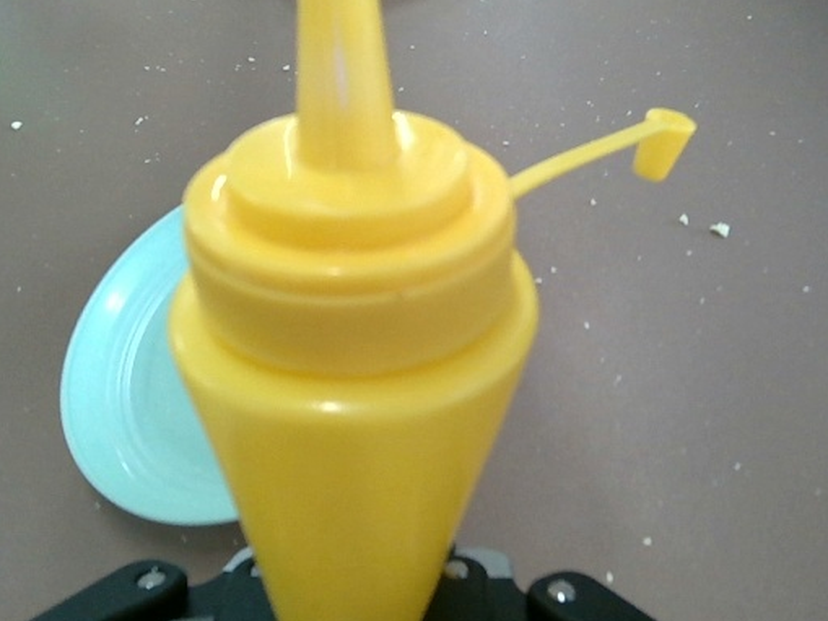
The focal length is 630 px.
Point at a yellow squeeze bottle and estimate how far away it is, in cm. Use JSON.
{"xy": [353, 324], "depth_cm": 5.9}
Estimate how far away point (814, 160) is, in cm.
31.2
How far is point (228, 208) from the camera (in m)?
0.062
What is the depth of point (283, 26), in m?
0.492
